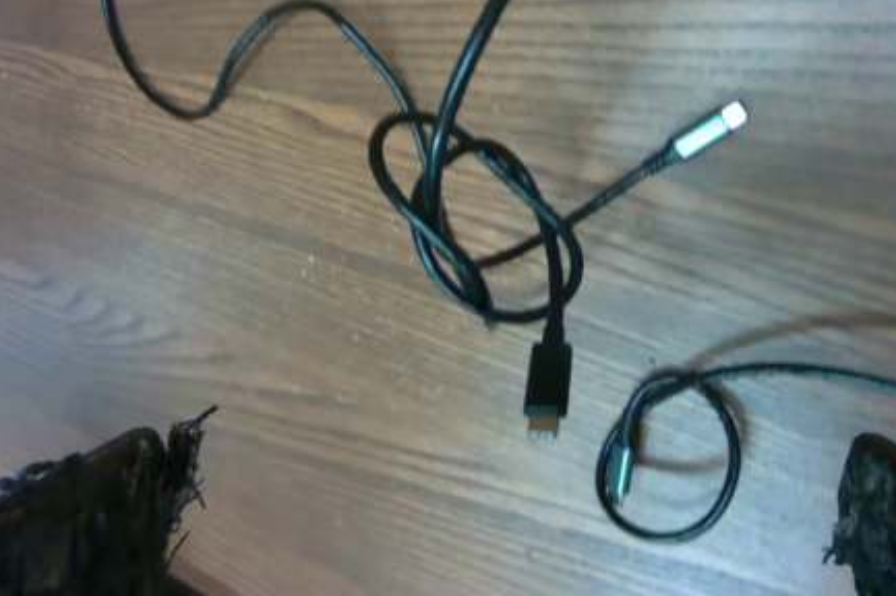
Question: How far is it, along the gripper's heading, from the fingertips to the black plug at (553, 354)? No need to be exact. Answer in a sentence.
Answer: The along-axis distance from the fingertips to the black plug at (553, 354) works out to 9 centimeters.

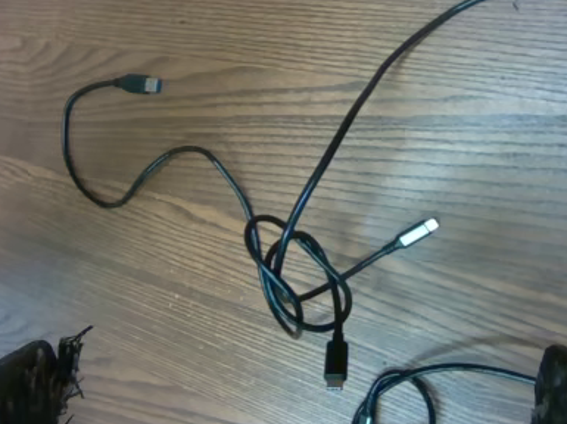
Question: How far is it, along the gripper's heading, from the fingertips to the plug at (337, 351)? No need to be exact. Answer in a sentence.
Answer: The along-axis distance from the fingertips to the plug at (337, 351) works out to 13 centimeters.

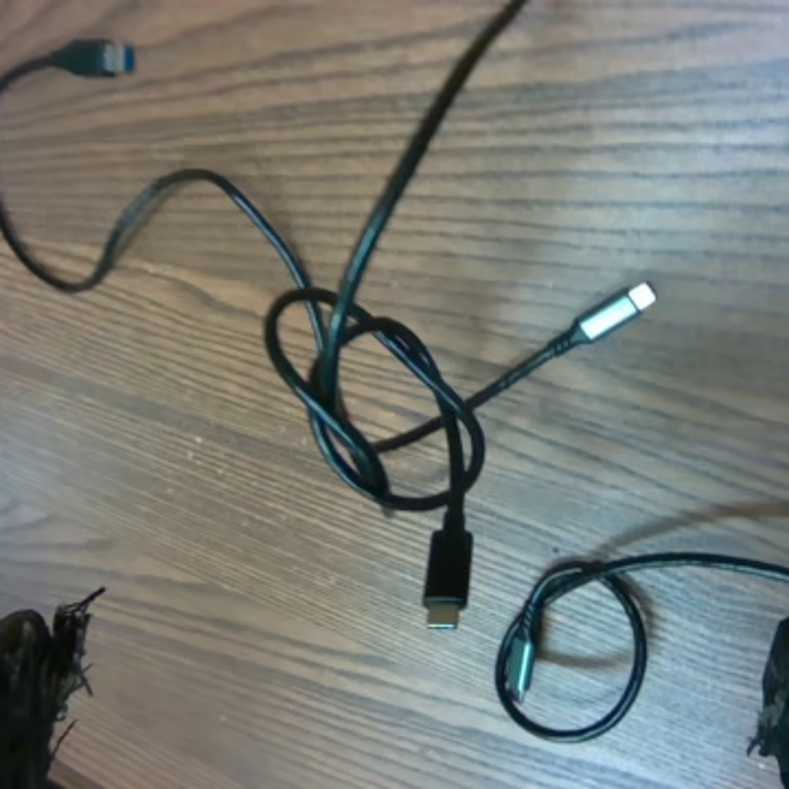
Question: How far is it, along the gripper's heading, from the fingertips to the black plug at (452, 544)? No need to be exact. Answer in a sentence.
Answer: The along-axis distance from the fingertips to the black plug at (452, 544) works out to 9 centimeters.

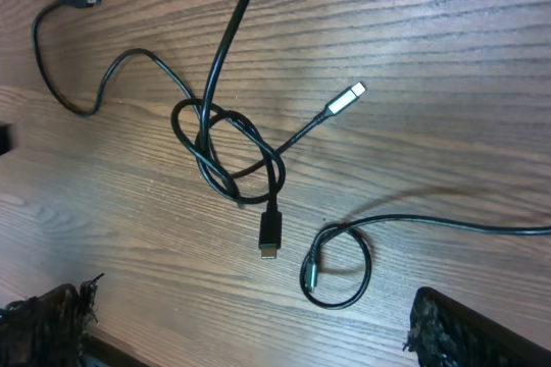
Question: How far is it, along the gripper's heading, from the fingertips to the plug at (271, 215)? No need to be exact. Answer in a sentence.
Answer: The along-axis distance from the fingertips to the plug at (271, 215) works out to 9 centimeters.

